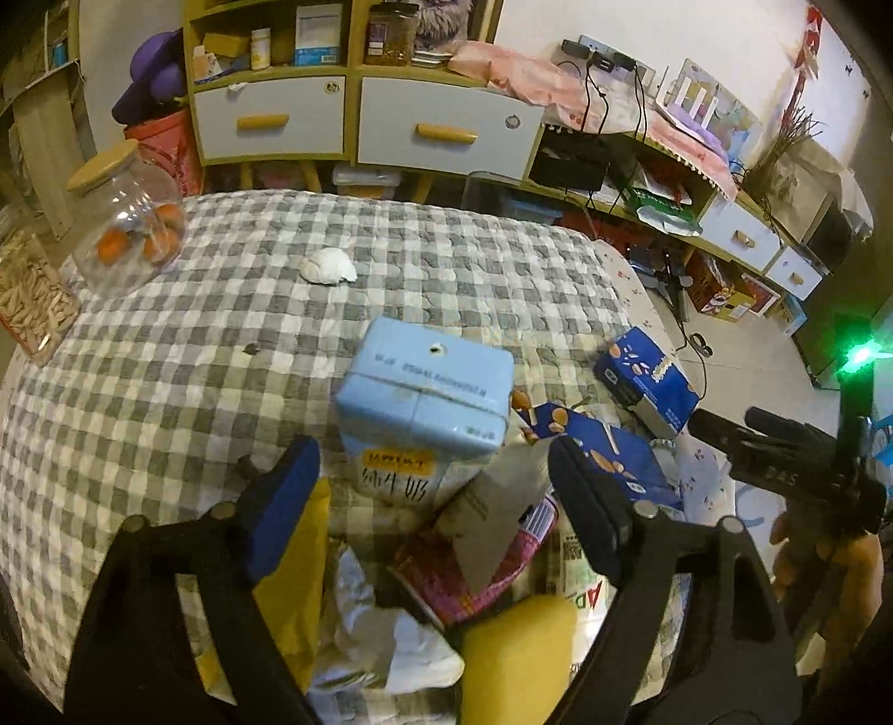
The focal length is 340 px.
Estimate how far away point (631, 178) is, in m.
0.719
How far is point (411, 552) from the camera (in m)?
0.142
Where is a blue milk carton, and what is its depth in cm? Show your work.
Position in the image: (423, 396)
Opposite edges: (337, 393), (501, 443)
Size in pixels = √((501 - 337)² + (443 - 393)²) = 171 px
Actual size ≈ 4.8 cm
Distance = focal length × actual size / size in pixels = 340 × 4.8 / 171 = 9.5 cm
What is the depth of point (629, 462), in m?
0.168
